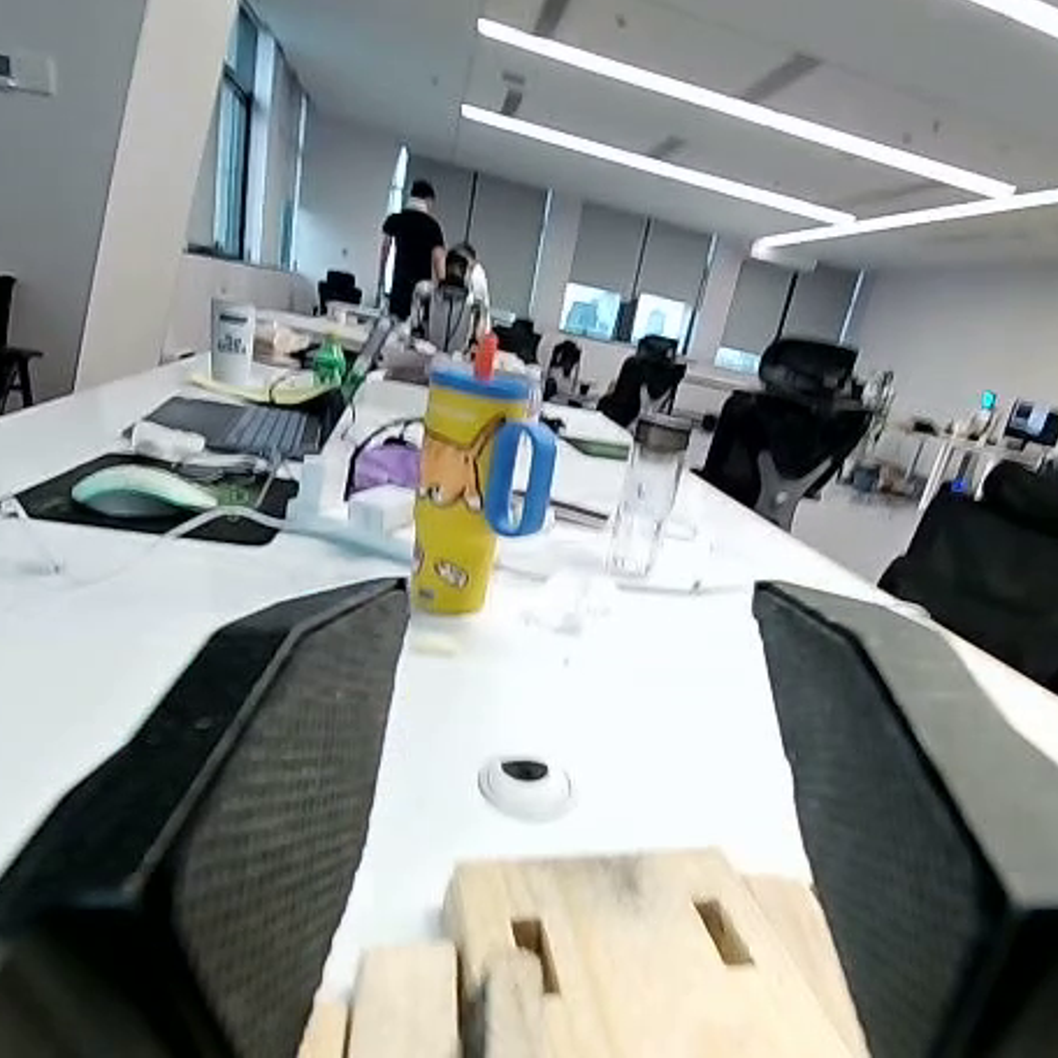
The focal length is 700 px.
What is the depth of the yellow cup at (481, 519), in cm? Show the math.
Actual size ≈ 20.7 cm
Endpoints: (471, 612), (497, 377)
Size in the image = √((497 − 471)² + (612 − 377)²) = 236 px
Distance from the camera = focal length × actual size ÷ size in the image = 700 × 20.7 ÷ 236 = 61.4 cm
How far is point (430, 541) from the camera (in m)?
0.601
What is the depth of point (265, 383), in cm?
148.8
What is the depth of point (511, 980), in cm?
25.9
